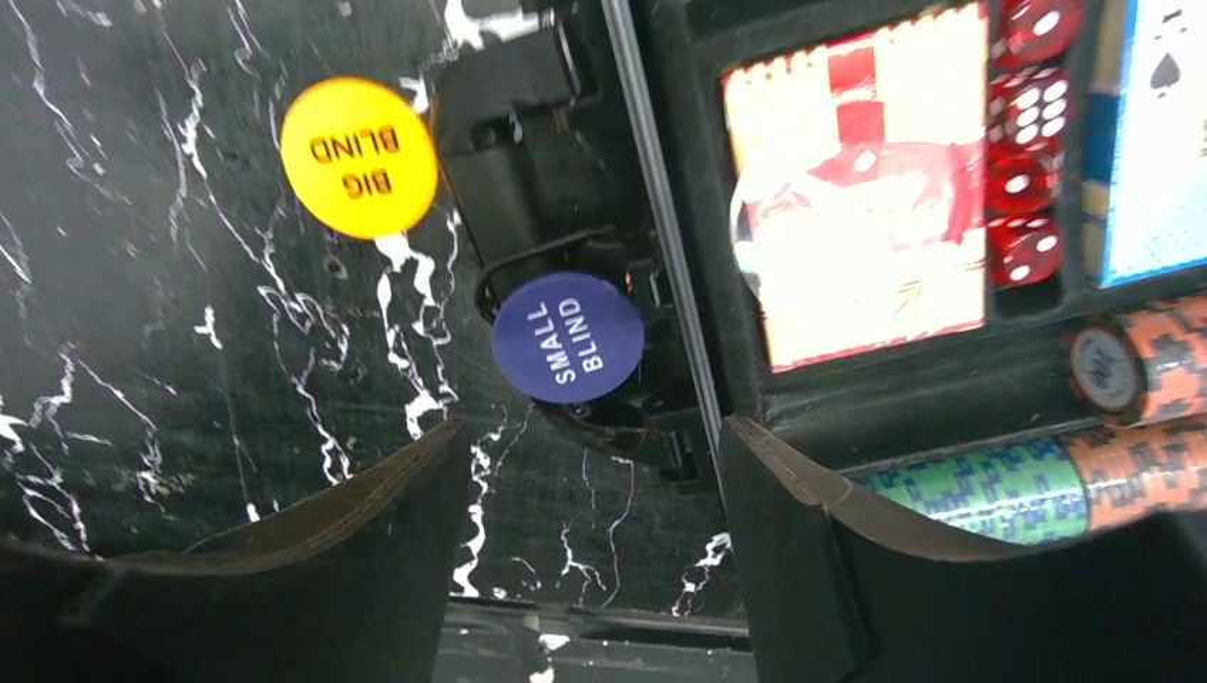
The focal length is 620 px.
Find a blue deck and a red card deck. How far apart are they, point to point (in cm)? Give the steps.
Blue deck: pixel (1160, 143), depth ~ 16.6 cm
Red card deck: pixel (854, 192), depth ~ 16.5 cm
Difference in the image plane ~ 8.6 cm
Depth difference = 16.6 - 16.5 = 0.1 cm
Total distance = sqrt(difference in the image plane**2 + depth difference**2) = sqrt(8.6**2 + 0.1**2) = 8.6 cm
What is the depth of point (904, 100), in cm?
15.7
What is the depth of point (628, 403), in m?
0.22
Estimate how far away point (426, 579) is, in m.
0.11
